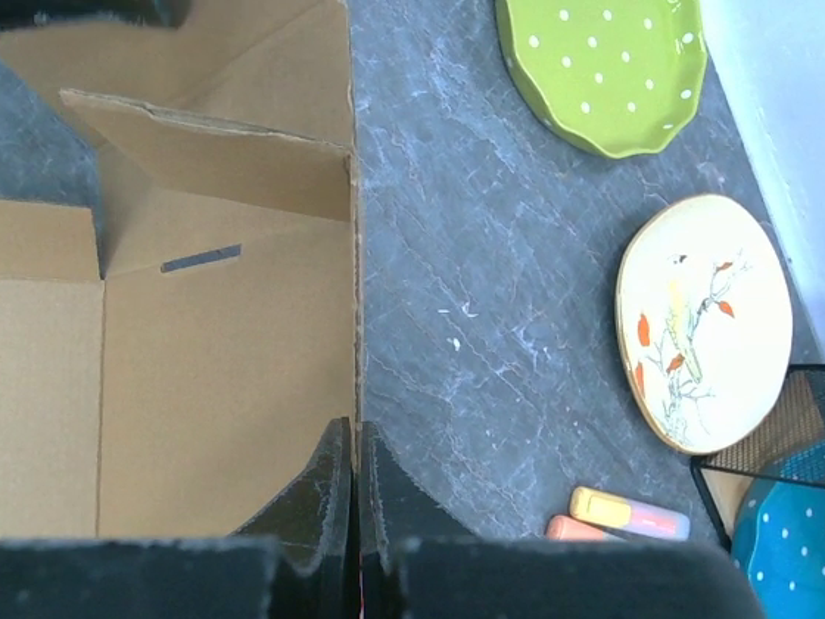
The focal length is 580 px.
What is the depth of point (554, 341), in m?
0.411
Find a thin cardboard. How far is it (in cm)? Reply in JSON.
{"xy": [149, 395], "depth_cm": 25.5}
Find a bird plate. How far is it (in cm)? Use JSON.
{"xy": [701, 292], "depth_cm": 46.2}
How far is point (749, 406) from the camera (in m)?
0.463
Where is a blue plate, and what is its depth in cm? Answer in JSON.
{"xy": [784, 550], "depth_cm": 47.6}
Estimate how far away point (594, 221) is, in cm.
42.8
